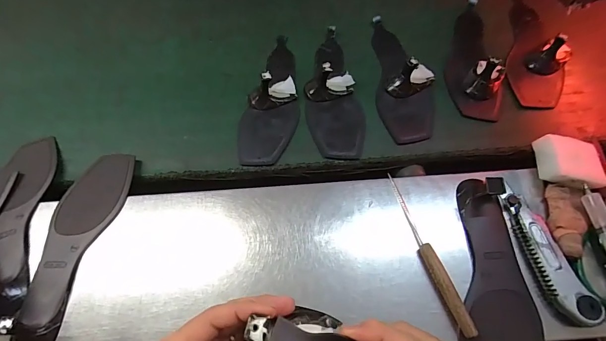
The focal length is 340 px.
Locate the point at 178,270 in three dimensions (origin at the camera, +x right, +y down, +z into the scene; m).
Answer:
(-0.147, 0.118, 0.402)

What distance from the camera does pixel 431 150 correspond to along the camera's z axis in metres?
0.489

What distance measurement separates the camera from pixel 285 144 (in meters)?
0.501

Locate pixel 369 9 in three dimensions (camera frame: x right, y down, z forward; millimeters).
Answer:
(123, -297, 630)

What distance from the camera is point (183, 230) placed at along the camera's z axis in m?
0.425

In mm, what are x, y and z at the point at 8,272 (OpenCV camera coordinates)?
(-344, 119, 398)

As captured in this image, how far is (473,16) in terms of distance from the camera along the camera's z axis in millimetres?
620

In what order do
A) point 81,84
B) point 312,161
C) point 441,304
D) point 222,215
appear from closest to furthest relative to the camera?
1. point 441,304
2. point 222,215
3. point 312,161
4. point 81,84

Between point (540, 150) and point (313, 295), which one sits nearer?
point (313, 295)

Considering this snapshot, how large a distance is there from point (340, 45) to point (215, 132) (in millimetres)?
267

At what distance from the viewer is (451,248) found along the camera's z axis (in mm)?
399

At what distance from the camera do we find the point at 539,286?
0.376 meters

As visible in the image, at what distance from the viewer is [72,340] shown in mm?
372

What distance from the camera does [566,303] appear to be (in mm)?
353

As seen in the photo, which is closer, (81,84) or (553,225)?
(553,225)

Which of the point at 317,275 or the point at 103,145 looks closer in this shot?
the point at 317,275

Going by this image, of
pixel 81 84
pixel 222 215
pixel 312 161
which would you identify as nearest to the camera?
pixel 222 215

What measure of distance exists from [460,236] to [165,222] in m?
0.362

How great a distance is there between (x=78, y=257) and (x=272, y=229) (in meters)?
0.236

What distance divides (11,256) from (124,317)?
0.169m

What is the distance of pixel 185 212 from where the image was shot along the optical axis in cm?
43.6

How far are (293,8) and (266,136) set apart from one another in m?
0.285

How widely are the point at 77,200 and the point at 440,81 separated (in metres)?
0.555
